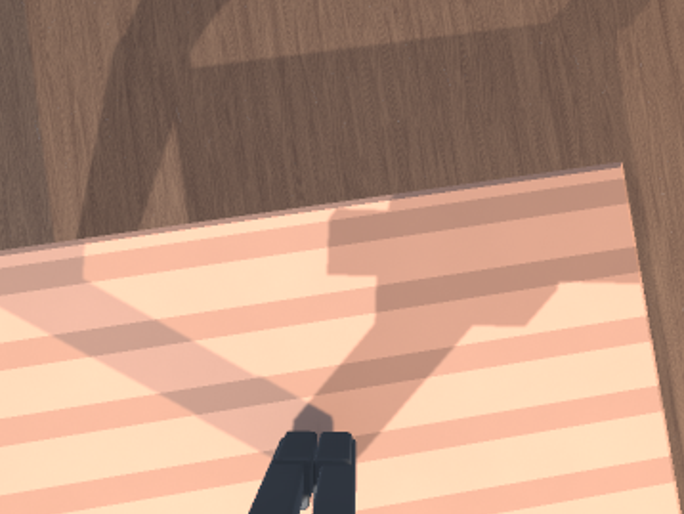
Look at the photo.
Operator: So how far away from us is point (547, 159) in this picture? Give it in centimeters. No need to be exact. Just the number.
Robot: 92
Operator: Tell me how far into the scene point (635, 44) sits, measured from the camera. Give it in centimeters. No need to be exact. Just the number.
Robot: 91
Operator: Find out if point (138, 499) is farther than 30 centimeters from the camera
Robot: no
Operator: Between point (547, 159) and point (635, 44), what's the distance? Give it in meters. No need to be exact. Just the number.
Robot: 0.28
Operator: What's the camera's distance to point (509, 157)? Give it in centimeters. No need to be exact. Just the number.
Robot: 92
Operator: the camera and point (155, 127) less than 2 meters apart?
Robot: yes
